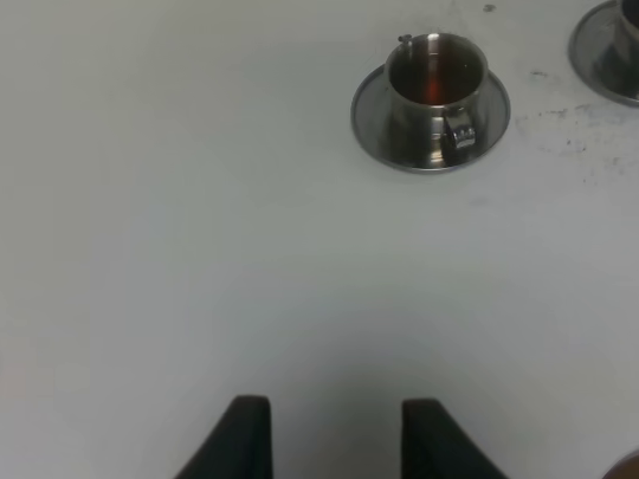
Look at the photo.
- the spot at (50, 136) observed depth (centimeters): 48.0
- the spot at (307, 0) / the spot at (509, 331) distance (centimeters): 29.0
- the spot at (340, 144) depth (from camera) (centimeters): 45.1
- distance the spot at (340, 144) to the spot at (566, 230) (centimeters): 14.5
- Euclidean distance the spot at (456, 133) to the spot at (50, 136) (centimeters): 26.5
